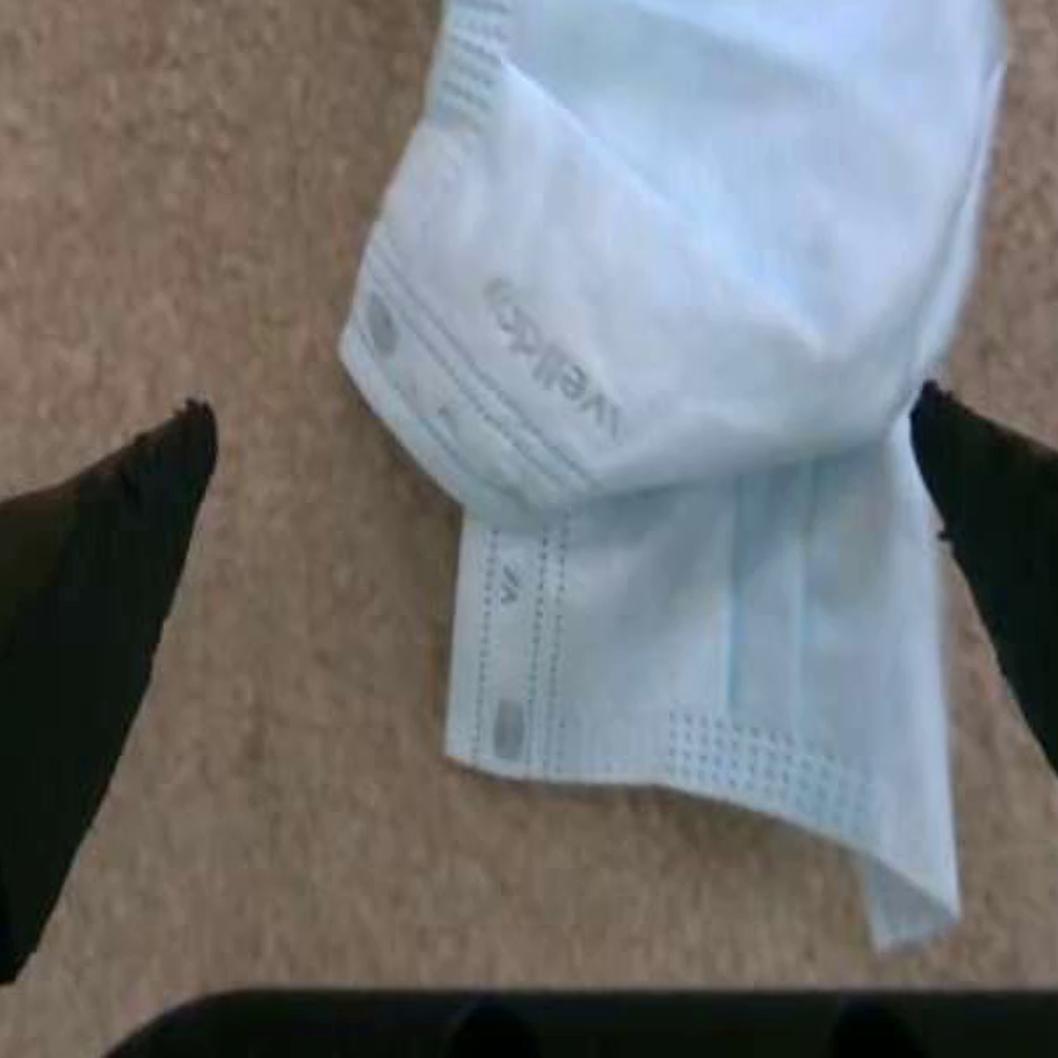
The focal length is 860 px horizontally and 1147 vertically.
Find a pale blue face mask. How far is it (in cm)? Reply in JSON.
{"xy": [761, 57], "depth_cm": 13.2}
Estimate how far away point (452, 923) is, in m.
0.147
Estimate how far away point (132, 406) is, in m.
0.146
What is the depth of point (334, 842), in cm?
14.6
